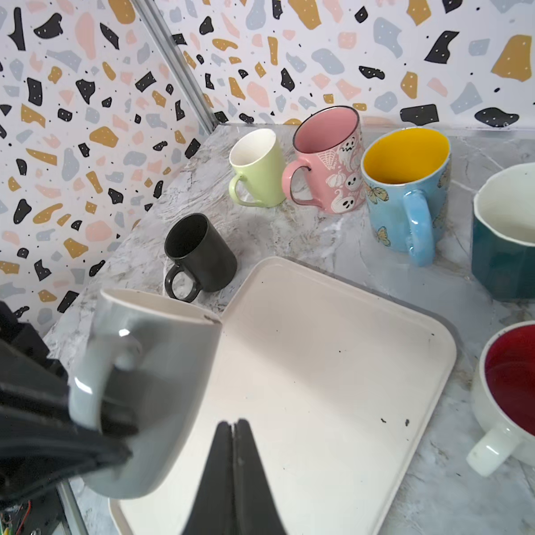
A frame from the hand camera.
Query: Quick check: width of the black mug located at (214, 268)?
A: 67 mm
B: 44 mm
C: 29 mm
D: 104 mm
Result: D
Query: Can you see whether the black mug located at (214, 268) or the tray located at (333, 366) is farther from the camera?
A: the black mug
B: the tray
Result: A
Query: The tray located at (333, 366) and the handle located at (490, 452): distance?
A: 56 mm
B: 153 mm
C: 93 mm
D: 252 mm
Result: B
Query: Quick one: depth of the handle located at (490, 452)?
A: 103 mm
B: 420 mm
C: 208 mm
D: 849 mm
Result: C
